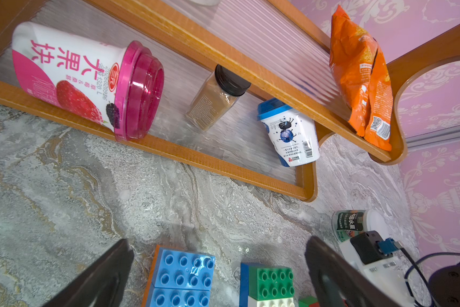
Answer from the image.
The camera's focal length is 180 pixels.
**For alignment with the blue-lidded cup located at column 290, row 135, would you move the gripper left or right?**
right

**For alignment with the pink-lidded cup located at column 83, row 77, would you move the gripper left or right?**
left

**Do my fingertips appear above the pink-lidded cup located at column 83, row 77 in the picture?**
no

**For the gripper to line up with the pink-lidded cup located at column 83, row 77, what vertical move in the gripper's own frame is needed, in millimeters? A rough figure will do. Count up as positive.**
65

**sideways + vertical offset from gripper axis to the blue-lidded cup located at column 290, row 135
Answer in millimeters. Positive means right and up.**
[116, -36]

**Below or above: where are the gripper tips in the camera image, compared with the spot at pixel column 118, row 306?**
above

